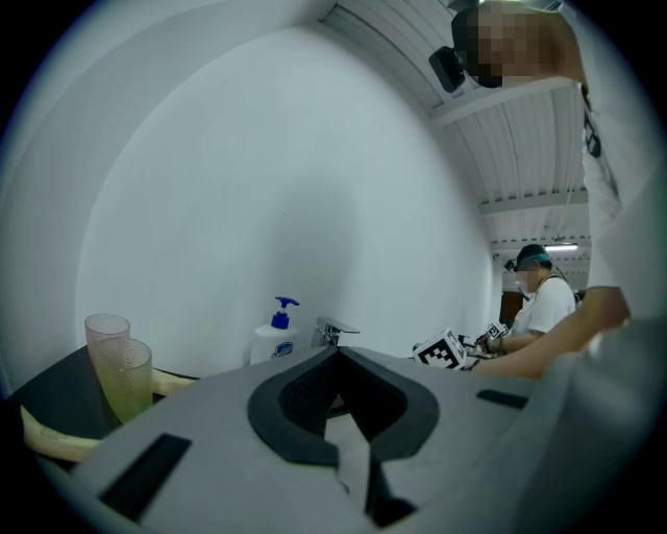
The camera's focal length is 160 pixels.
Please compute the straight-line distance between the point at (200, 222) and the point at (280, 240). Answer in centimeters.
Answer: The direct distance between the point at (200, 222) and the point at (280, 240) works out to 16.6 cm.
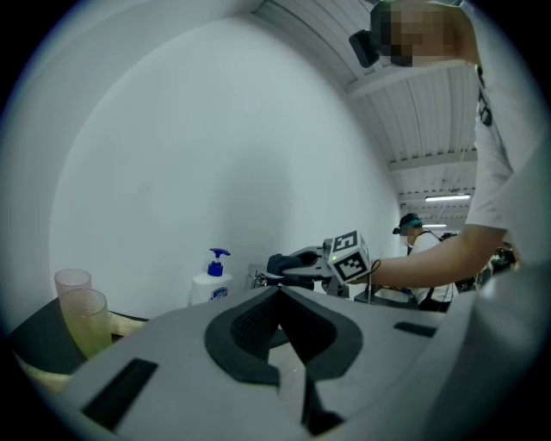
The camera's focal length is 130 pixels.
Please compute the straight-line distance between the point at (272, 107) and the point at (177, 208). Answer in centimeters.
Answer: The direct distance between the point at (272, 107) and the point at (177, 208) works out to 48.4 cm.
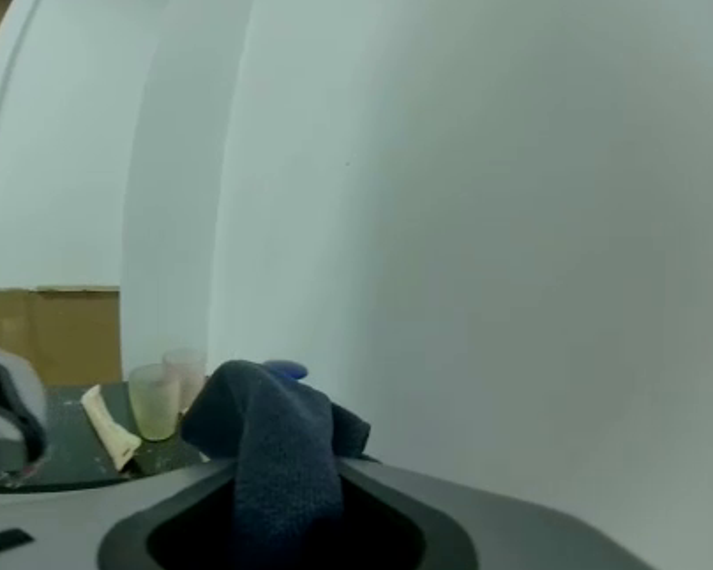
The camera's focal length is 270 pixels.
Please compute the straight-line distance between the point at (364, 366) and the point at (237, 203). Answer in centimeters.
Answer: The direct distance between the point at (364, 366) and the point at (237, 203) works out to 39.1 cm.
